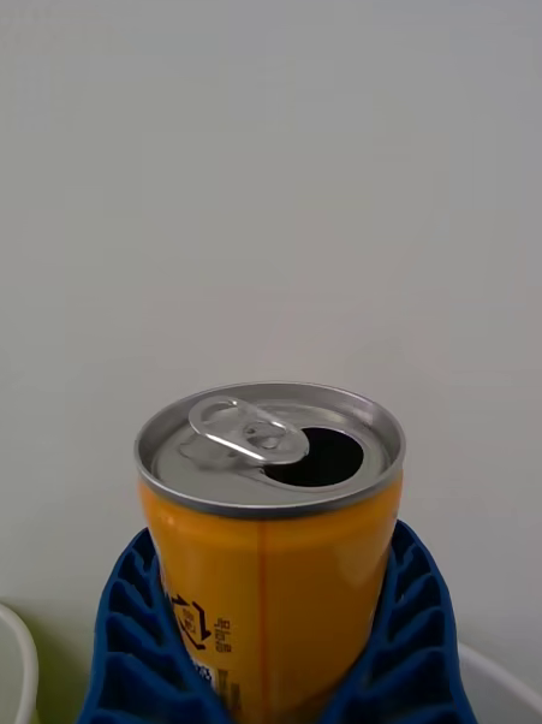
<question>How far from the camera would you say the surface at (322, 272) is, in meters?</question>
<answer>0.172 m.</answer>
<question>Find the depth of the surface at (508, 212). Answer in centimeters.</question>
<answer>15.5 cm.</answer>
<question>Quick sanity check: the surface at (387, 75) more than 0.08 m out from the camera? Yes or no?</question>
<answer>Yes.</answer>
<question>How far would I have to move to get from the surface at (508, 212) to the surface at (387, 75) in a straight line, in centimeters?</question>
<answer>5.9 cm.</answer>
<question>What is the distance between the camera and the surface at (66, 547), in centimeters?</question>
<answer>24.1 cm.</answer>
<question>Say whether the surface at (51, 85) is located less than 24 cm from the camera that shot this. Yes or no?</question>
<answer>Yes.</answer>
